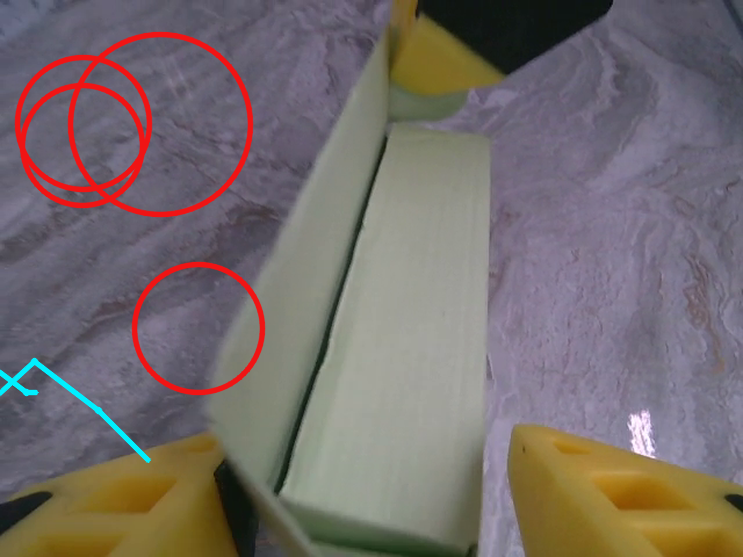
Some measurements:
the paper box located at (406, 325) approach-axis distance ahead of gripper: 2.2 cm.
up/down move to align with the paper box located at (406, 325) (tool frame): Up by 1.6 cm.
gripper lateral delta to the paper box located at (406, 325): Right by 0.5 cm.
